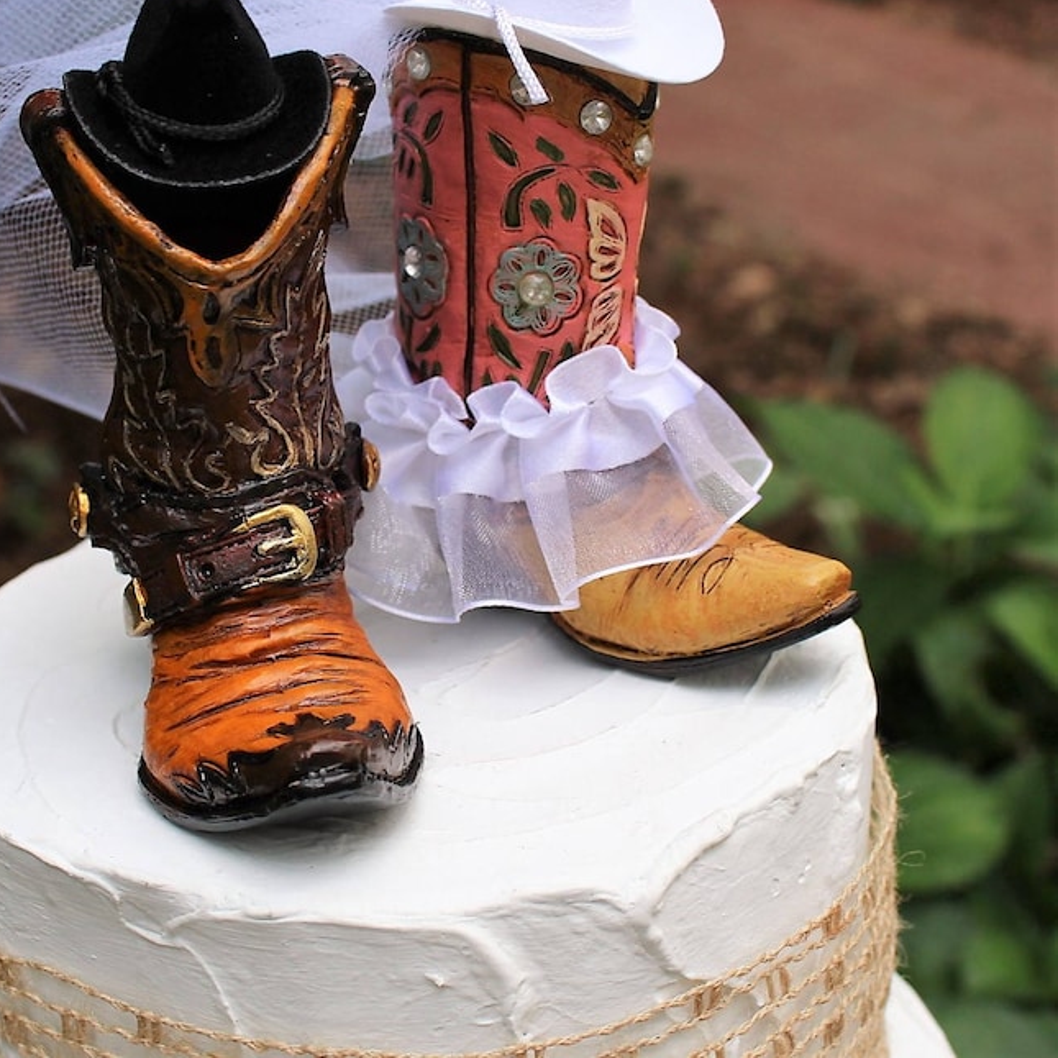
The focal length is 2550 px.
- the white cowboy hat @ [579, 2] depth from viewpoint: 418 mm
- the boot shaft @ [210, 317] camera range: 396 mm
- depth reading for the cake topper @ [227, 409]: 407 mm
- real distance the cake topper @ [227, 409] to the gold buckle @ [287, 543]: 24 mm
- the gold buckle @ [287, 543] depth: 410 mm
